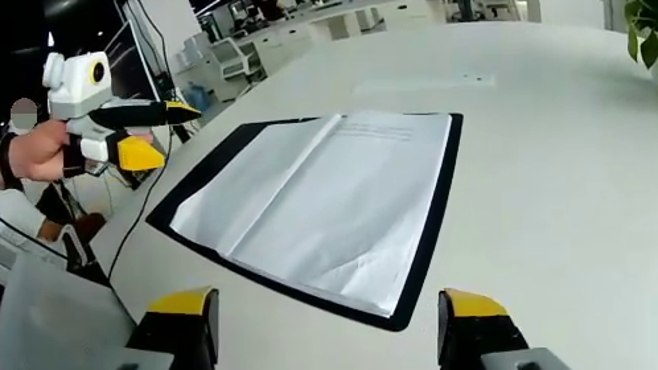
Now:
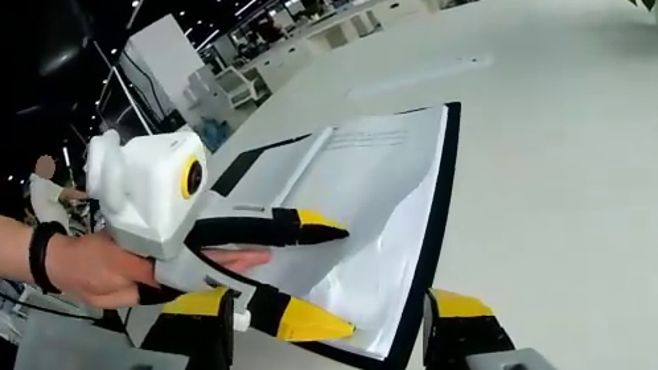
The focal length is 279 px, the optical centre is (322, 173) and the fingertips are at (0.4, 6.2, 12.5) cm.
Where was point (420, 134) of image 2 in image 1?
[426, 136]
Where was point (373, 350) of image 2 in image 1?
[378, 309]
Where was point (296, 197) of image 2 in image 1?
[306, 174]
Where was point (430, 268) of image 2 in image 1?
[428, 252]
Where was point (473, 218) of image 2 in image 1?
[465, 216]
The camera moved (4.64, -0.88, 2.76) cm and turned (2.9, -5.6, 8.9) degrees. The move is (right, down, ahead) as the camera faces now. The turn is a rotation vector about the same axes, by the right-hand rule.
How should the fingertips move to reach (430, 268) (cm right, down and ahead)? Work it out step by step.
Same point in image 1: (428, 252)
Lens distortion: significant, but it mostly cancels in the depth
Without the rotation = (428, 252) rotated by (-2.9, 5.6, -8.9) degrees = (475, 251)
Parallax in x = 475 − 430 = 45 px
Pixels from centre = 475 − 322 = 153 px
Depth = (focal length × move right − pixels from centre × move ahead) / parallax = (279 × 4.64 − 153 × 2.76) / 45 = (1294.56 − 422.28) / 45 = 872.28 / 45 = 19.4 cm
Right of the camera ≈ 8.2 cm
Down from the camera ≈ 7.3 cm
Offset = (right, down, depth) − fingertips = (8.2, 7.3, 19.4) − (0.4, 6.2, 12.5) = (7.8, 1.1, 6.9) cm
Between the fingers? no
